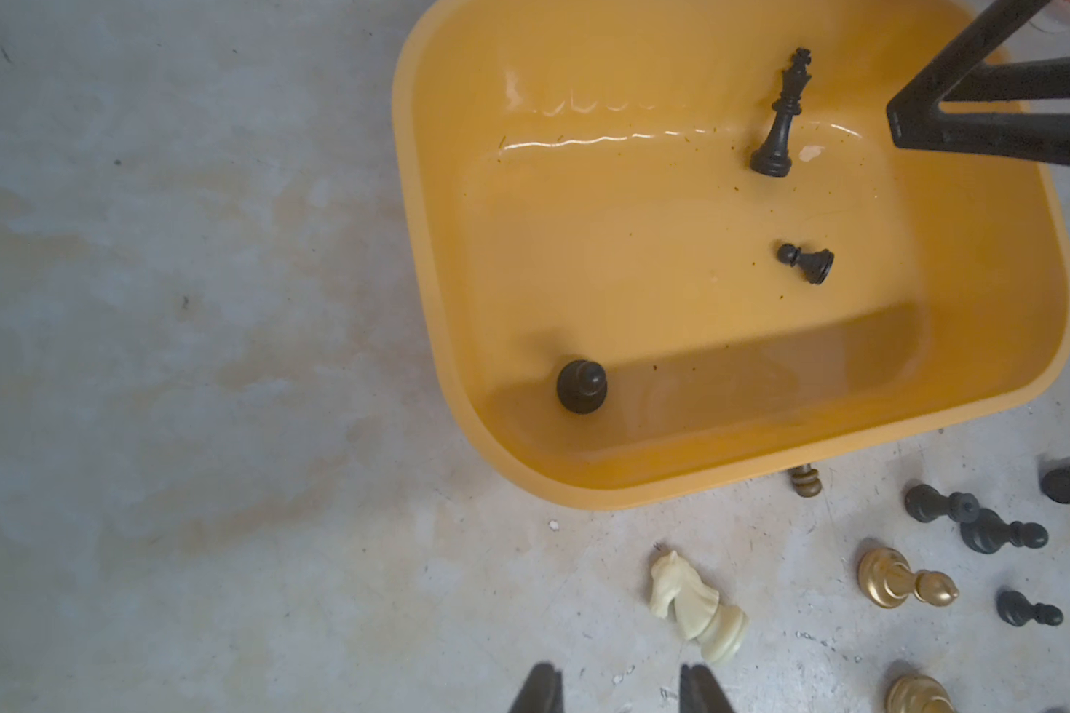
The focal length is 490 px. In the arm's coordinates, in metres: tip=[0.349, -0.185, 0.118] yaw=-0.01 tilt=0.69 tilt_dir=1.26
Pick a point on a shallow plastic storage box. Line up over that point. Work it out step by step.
Shallow plastic storage box: at (467, 281)
Going straight down, the gripper lands at: (542, 583)
Error right in the image ≈ -0.034 m
Error up in the image ≈ 0.112 m
Image right, in the arm's axes = (cos(yaw), sin(yaw)) = (cos(-0.01), sin(-0.01)) = (1.000, -0.010)
Image up, in the arm's axes = (-sin(yaw), cos(yaw)) = (0.010, 1.000)
Move = error right × image right + error up × image up = -0.034 × (1.000, -0.010) + 0.112 × (0.010, 1.000) = (-0.033, 0.112) m
Goal = tip + move = (0.349, -0.185) + (-0.033, 0.112) = (0.316, -0.073) m
Length of the move = √((-0.033)² + 0.112²) = 0.117 m
Lined up to begin with (within 0.02 m)? 0.117 ≥ 0.02, so no
